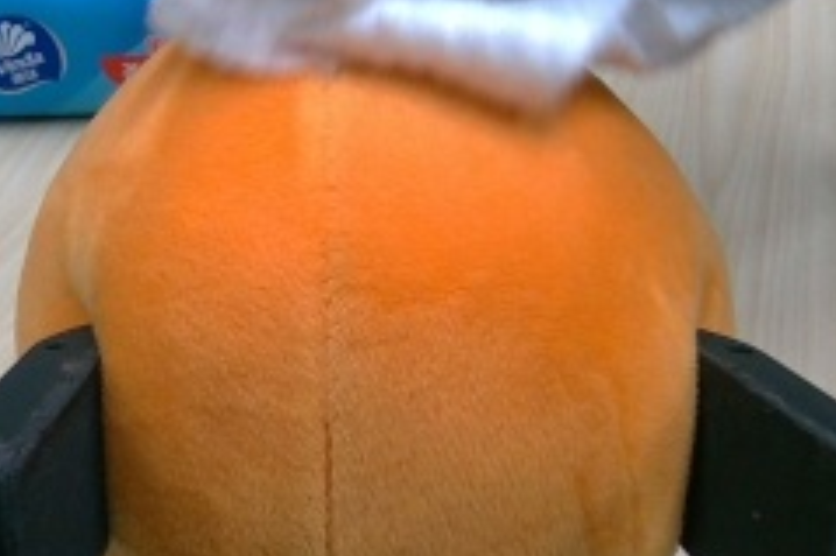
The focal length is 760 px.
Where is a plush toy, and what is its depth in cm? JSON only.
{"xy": [376, 250], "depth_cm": 6.9}
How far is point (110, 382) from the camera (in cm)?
7.8
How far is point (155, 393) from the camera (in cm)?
7.4
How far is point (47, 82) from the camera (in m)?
0.281
